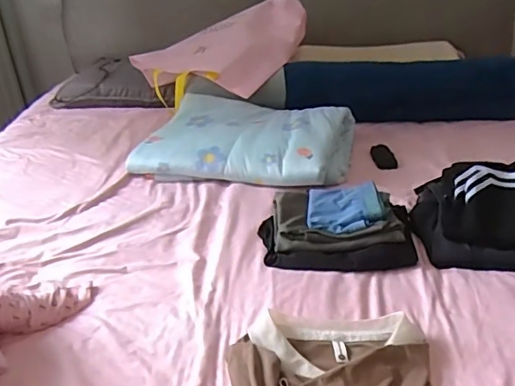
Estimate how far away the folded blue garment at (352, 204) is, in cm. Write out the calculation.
Endpoints: (306, 220), (387, 209)
Actual span ~ 16.1 cm
Span in pixels = sqrt((387 - 306)**2 + (220 - 209)**2) = 82 px
Focal length ~ 510 px
Depth = focal length * actual span / span in pixels = 510 * 16.1 / 82 = 100.1 cm
